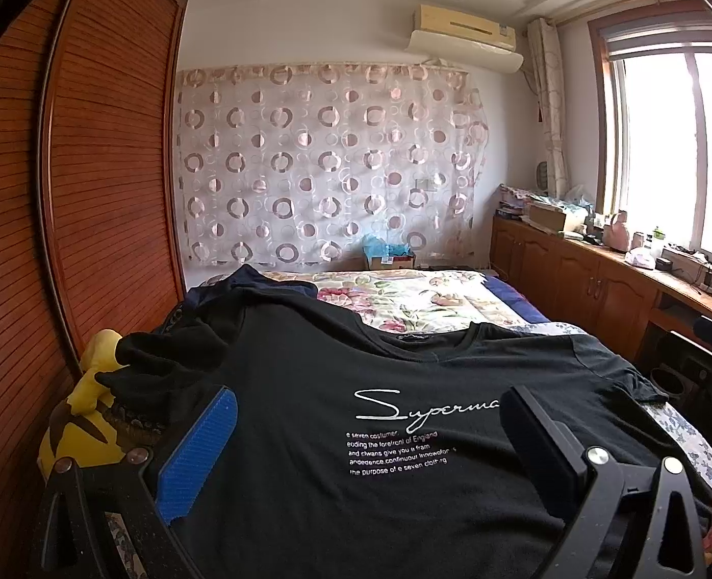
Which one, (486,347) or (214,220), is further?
(214,220)

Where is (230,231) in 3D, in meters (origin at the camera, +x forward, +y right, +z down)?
(2.015, -0.855, -0.403)

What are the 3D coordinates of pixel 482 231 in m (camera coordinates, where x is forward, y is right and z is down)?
(2.218, 0.945, -0.443)

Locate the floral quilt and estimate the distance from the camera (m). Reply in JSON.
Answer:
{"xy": [426, 300], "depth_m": 1.257}

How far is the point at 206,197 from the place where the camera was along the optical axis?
6.260 ft

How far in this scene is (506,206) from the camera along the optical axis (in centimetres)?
208.9

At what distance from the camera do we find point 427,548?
0.525 ft

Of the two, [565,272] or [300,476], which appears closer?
[300,476]

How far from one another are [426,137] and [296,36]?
1.16 m

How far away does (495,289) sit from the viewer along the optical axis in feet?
4.54

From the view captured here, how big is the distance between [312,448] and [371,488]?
0.200 ft

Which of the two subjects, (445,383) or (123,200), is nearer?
(445,383)

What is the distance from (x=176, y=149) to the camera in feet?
5.72

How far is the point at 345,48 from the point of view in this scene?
166.0 cm

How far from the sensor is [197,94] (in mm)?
1625

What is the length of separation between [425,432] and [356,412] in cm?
7.1

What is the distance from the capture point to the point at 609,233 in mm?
1364

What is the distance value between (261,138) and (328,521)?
2086mm

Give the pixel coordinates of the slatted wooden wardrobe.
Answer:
(94, 173)
